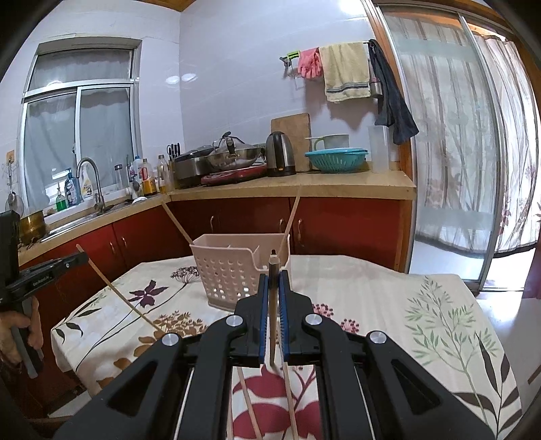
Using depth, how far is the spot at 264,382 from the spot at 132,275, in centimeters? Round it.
58 centimeters
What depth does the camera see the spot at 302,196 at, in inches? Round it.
25 inches
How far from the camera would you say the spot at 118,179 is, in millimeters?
1238 millimeters
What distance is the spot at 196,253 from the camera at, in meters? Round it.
0.37 meters
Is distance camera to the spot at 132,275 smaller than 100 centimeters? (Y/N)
Y
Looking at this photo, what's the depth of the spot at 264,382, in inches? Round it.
9 inches
